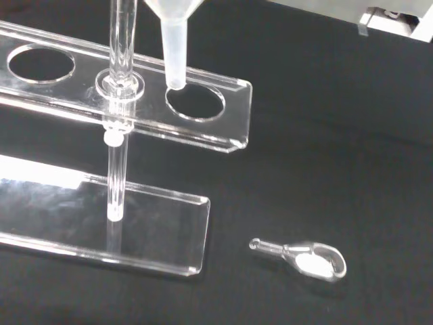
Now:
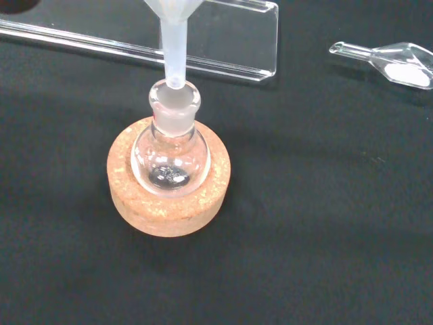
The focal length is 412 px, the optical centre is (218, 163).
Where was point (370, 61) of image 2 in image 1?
[282, 256]
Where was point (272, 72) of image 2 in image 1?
[198, 270]
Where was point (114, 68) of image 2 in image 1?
[61, 270]
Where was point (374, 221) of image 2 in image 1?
out of view
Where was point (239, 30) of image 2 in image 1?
[175, 224]
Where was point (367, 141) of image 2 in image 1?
out of view
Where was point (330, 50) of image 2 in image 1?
[250, 245]
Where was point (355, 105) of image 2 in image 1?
[268, 299]
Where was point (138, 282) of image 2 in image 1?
out of view
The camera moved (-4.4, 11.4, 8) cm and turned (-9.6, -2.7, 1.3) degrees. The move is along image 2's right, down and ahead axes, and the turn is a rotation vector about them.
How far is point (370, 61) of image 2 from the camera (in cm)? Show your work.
Same point in image 1: (282, 256)
Lens distortion: small
Corrected for the turn = (282, 256) rotated by (9.6, 2.7, -1.3) degrees = (302, 184)
Disparity in y = 184 - 61 = 123 px
Pixels from centre = 184 - 163 = 21 px
Depth = (focal length * move down - pixels from centre * move ahead) / disparity = (412 * 11.4 - 21 * 8) / 123 = (4696.8 - 168) / 123 = 4528.8 / 123 = 36.8 cm
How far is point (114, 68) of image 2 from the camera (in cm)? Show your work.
Same point in image 1: (61, 270)
Lens distortion: small
Corrected for the turn = (61, 270) rotated by (9.6, 2.7, -1.3) degrees = (89, 201)
Disparity in y = 201 - 68 = 133 px
Pixels from centre = 201 - 163 = 38 px
Depth = (focal length * move down - pixels from centre * move ahead) / disparity = (412 * 11.4 - 38 * 8) / 133 = (4696.8 - 304) / 133 = 4392.8 / 133 = 33.0 cm
